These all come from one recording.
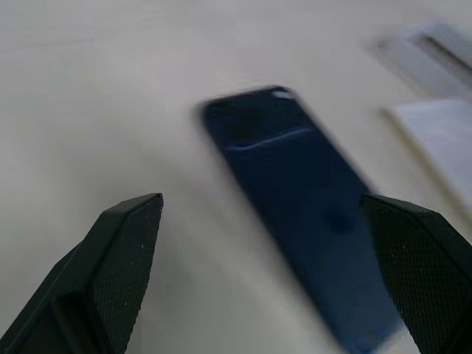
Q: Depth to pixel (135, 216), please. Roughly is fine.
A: 76 millimetres
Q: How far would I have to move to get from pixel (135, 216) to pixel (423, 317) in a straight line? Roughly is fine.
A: 75 millimetres
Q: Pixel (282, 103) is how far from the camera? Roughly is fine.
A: 183 millimetres
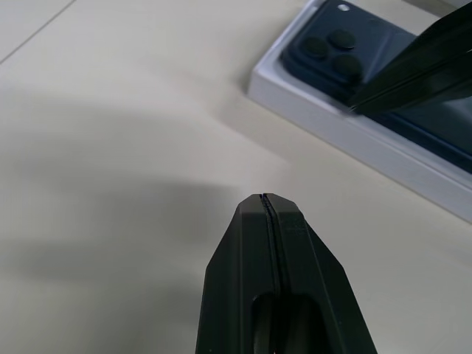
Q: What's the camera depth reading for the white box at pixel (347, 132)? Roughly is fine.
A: 143 millimetres
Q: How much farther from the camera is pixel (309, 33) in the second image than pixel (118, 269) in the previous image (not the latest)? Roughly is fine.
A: 84 millimetres
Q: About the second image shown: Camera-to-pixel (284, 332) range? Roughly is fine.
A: 61 millimetres
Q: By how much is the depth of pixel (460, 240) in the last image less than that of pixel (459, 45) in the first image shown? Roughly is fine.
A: 137 millimetres
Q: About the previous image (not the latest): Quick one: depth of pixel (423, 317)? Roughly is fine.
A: 68 millimetres
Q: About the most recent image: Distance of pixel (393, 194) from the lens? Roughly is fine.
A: 143 millimetres
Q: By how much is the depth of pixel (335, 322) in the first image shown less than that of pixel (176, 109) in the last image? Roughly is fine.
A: 24 millimetres
